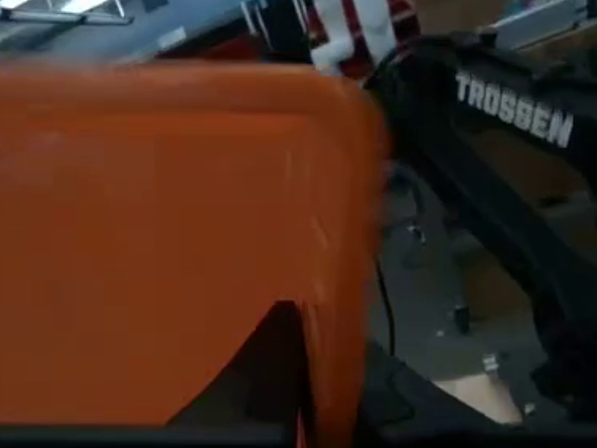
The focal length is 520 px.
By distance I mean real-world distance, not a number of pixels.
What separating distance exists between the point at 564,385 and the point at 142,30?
2980mm

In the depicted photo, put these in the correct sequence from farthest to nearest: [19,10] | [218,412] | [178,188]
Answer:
[19,10] → [178,188] → [218,412]

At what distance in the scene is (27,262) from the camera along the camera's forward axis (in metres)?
0.149

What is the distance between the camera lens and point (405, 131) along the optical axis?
1.441 ft

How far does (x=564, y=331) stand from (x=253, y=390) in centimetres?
36.6

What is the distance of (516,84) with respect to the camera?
348 mm

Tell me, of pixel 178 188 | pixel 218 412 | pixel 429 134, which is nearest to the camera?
pixel 218 412

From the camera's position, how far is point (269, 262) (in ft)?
0.471

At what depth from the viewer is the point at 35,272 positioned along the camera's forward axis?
14.9 centimetres

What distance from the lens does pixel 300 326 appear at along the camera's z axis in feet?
0.301

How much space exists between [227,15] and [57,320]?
2.993 metres

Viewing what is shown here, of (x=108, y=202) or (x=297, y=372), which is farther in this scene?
(x=108, y=202)

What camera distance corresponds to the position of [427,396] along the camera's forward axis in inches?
2.65

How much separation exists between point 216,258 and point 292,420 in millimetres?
89

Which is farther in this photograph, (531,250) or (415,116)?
(415,116)

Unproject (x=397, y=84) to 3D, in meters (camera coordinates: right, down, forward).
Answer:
(0.080, -0.112, 0.428)

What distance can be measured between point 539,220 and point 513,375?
21.1 cm

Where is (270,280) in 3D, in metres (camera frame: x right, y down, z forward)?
(-0.008, 0.016, 0.145)

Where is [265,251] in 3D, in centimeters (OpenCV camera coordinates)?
(-0.9, 0.8, 14.3)

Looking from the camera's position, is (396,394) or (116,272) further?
(116,272)

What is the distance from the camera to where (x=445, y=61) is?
1.270 feet

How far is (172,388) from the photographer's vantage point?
153mm

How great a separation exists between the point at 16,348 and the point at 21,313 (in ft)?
0.039
